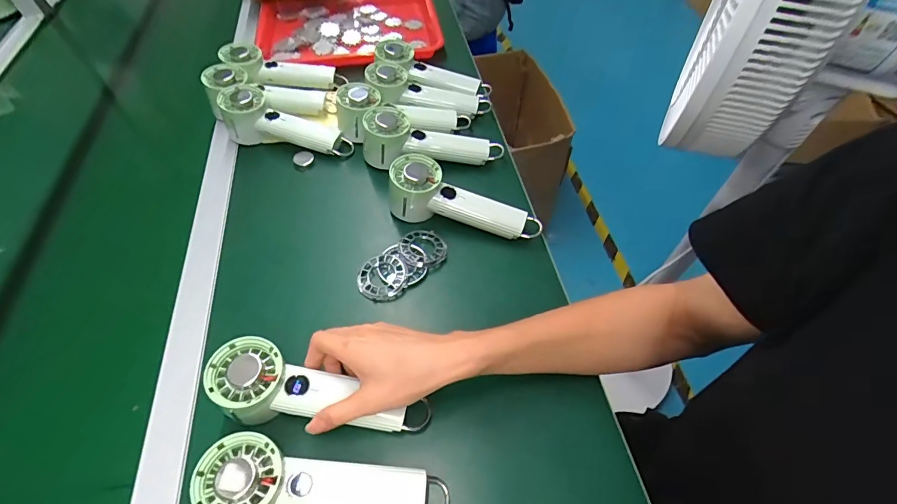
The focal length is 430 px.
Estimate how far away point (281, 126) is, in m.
0.592
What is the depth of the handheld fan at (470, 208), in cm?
53.8
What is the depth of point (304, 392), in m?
0.373
